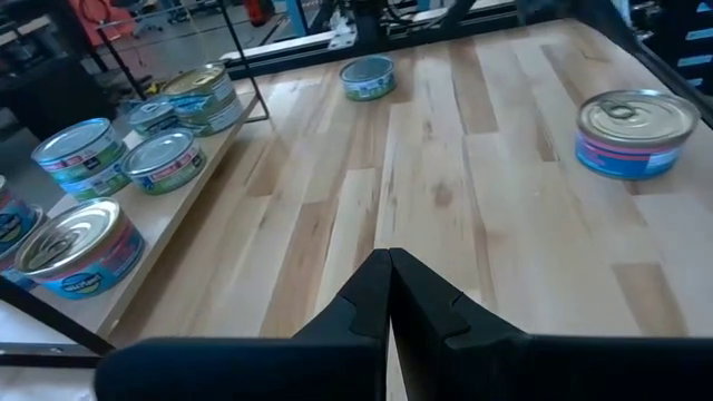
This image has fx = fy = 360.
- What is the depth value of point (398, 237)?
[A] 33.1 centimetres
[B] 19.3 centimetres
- A
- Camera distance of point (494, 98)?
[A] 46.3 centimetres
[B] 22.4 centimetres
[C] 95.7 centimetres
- A
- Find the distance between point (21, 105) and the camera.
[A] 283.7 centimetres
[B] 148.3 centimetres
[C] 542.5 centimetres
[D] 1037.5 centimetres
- A
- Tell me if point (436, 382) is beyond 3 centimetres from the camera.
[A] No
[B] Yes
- B
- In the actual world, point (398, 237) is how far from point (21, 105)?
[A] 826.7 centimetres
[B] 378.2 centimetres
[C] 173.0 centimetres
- B
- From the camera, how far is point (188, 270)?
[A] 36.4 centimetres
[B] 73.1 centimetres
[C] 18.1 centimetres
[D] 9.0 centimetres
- A
